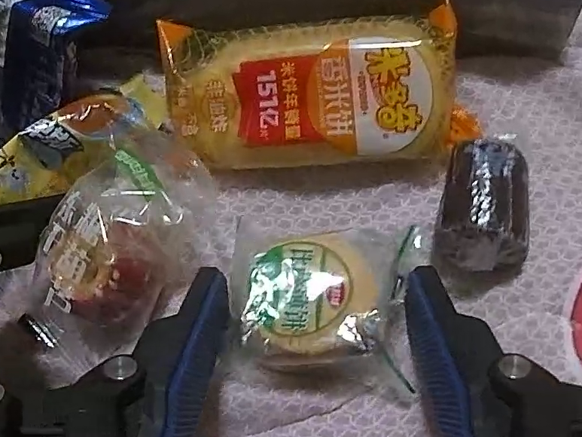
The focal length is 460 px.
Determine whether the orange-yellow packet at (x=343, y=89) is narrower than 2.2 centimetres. No.
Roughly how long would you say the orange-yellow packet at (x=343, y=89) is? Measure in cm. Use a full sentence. Based on the photo, the length of the orange-yellow packet at (x=343, y=89) is estimated at 8.7 centimetres.
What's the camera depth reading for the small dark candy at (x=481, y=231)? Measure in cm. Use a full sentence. The small dark candy at (x=481, y=231) sits 11.1 centimetres from the camera.
